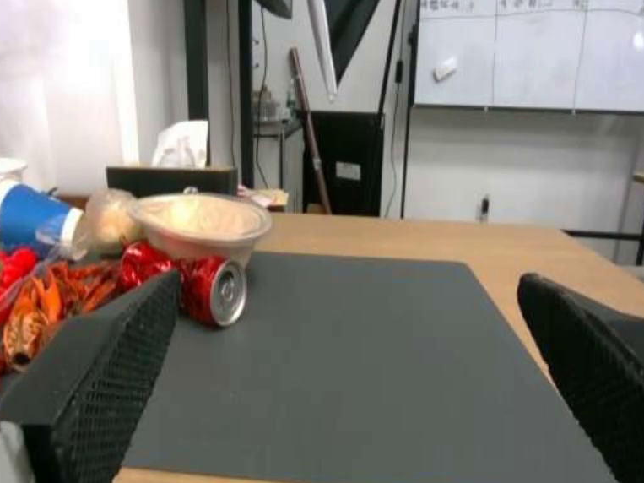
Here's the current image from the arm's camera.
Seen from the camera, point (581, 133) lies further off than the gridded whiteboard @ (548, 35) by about 1.3 ft.
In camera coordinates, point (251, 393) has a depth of 1.1 ft.
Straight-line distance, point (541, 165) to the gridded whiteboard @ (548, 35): 2.3 ft.
